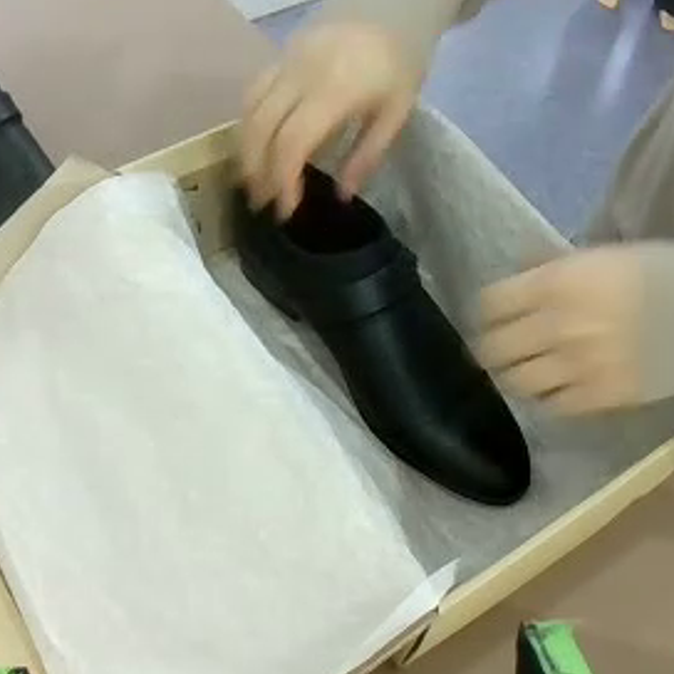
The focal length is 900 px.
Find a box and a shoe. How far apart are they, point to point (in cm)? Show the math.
Box: pixel (201, 162), depth ≈ 57.8 cm
Shoe: pixel (328, 266), depth ≈ 54.9 cm
Difference across the image ≈ 10.9 cm
Depth difference = 57.8 - 54.9 = 2.9 cm
Total distance = √(difference across the image² + depth difference²) = √(10.9² + 2.9²) = 11.3 cm
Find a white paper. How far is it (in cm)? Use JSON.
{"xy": [201, 558], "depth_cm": 46.5}
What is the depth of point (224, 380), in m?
0.48
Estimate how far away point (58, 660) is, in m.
0.50
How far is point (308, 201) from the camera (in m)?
0.58
